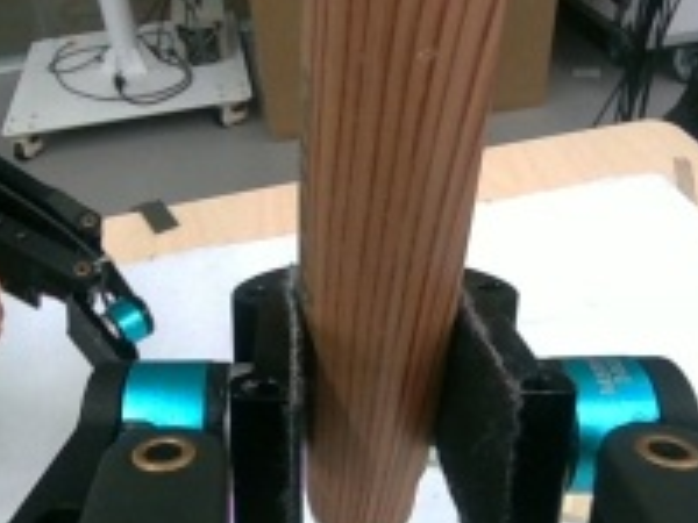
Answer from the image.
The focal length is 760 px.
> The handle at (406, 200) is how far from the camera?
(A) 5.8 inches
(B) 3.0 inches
(B)
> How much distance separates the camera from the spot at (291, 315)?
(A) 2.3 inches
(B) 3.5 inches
(B)
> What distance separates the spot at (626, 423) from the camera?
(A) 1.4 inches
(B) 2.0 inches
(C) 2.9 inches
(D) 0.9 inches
(C)
